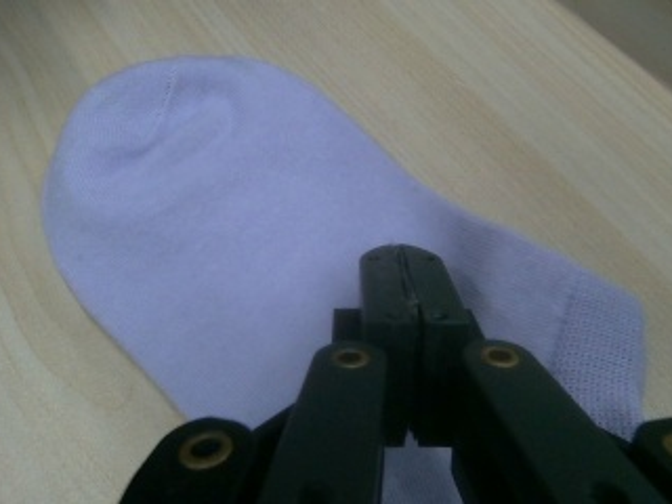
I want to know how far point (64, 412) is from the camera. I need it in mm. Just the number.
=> 111
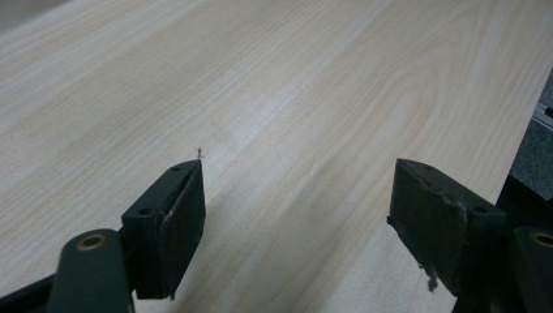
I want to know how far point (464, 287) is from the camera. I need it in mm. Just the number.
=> 67
